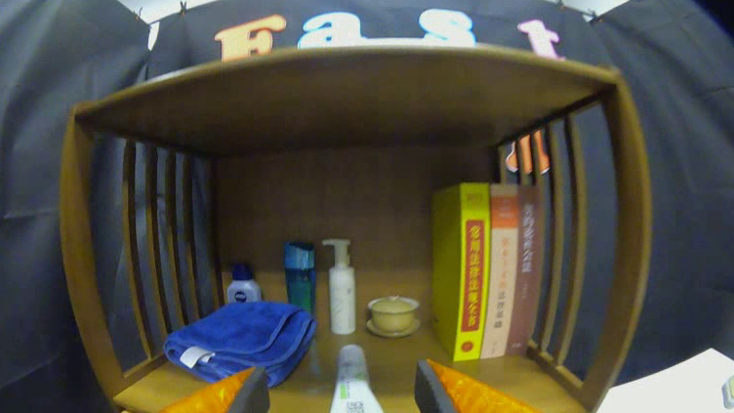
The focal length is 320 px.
1. The spot at (513, 230) vs the spot at (169, 41), which is nearer the lens?
spot at (513, 230)
2. Say which is more distant from the camera: the spot at (473, 392) or the spot at (65, 244).
spot at (65, 244)
3. distance camera the spot at (532, 299)
(Unit: cm) Roughly is fine.
44
4. need distance the spot at (169, 41) to the spot at (65, 244)
(Unit: cm) Roughly is fine.
85
5. How far back from the lens is the spot at (337, 337) (cm)? Roughly is fine.
51
6. The spot at (369, 179) is how far from the camera (cm)? Roughly is fine.
61
7. The spot at (337, 337) from the spot at (473, 392), distance (cm)? Roughly is fine.
45
